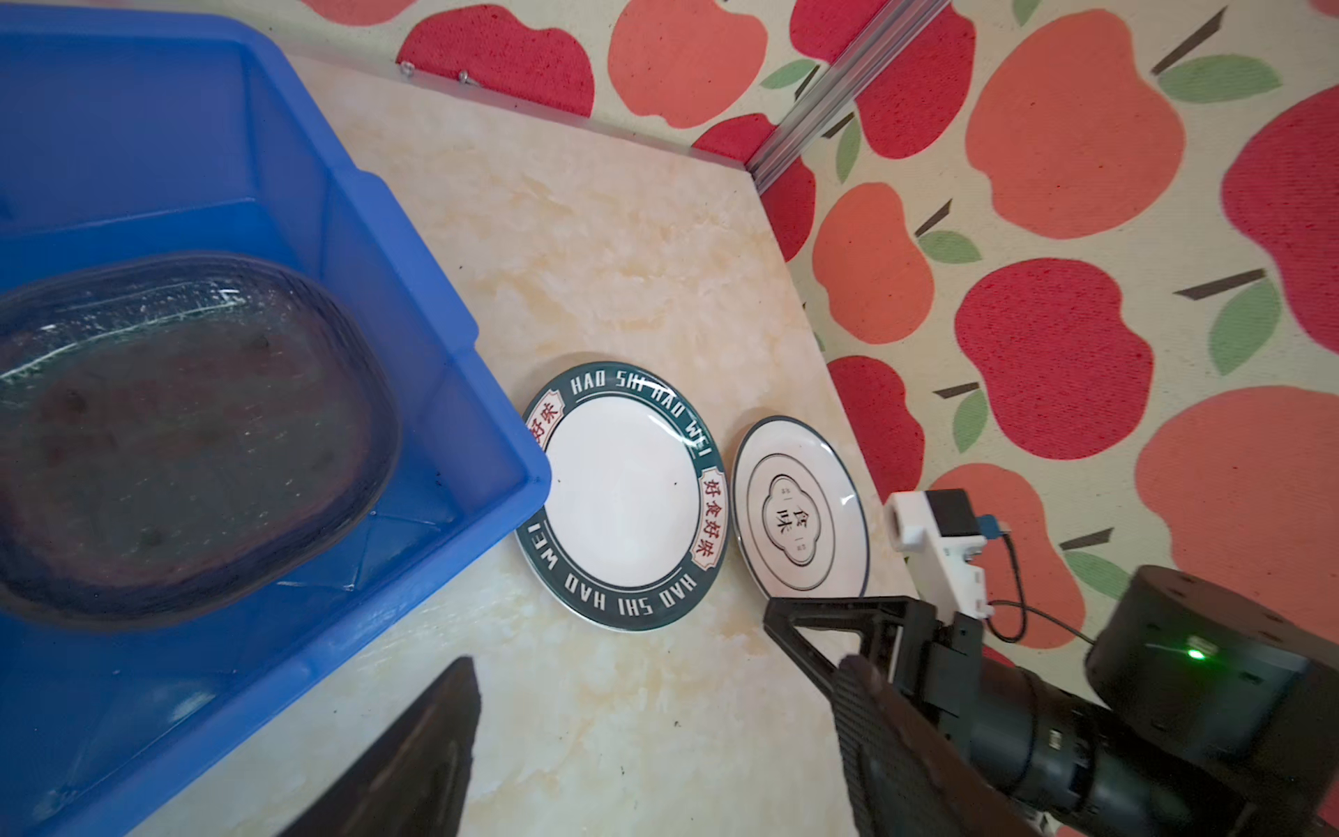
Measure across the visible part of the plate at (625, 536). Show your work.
Actual size ~ 18.1 cm
Edges: (616, 629), (633, 365)
Size in pixels = sqrt((633 - 616)**2 + (629 - 365)**2) = 265 px
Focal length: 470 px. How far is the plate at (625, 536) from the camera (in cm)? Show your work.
Distance from the camera = focal length * actual size / size in pixels = 470 * 18.1 / 265 = 32.1 cm
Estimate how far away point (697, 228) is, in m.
0.513
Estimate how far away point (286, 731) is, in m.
0.212
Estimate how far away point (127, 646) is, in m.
0.193
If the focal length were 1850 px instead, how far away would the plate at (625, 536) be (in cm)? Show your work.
Distance from the camera = focal length * actual size / size in pixels = 1850 * 18.1 / 265 = 126.4 cm
